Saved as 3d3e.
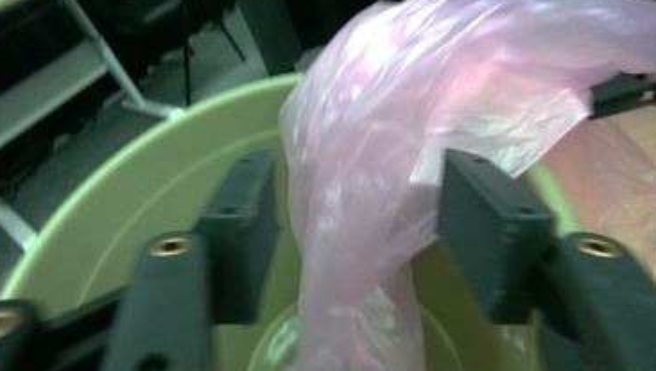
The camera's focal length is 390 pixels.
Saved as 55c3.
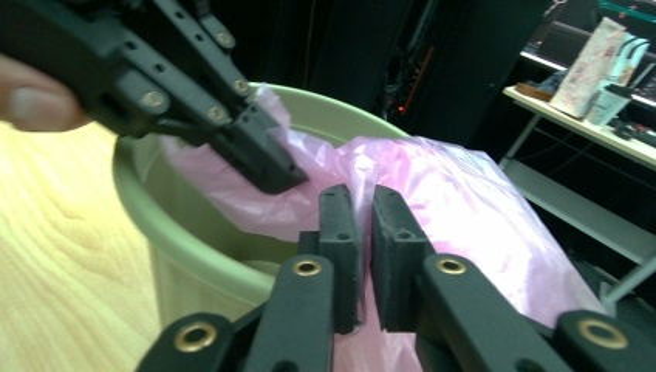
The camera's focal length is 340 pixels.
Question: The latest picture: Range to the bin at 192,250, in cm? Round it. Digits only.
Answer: 13

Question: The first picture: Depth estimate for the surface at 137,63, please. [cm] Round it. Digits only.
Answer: 201

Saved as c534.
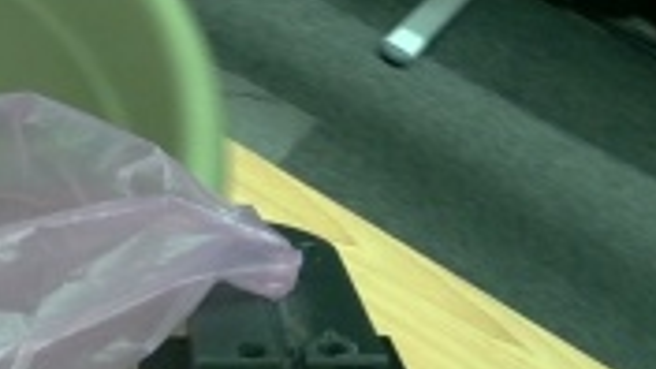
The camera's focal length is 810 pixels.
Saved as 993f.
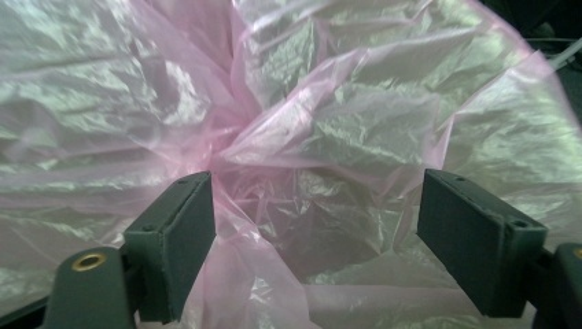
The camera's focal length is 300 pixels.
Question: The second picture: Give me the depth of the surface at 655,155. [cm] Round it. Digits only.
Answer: 113

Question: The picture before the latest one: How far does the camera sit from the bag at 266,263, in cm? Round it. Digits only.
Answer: 10

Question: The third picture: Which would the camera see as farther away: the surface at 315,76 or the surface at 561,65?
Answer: surface at 561,65

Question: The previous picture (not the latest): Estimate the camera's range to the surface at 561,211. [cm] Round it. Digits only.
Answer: 155

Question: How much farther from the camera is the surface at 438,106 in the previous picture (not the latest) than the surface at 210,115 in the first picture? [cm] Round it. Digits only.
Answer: 141

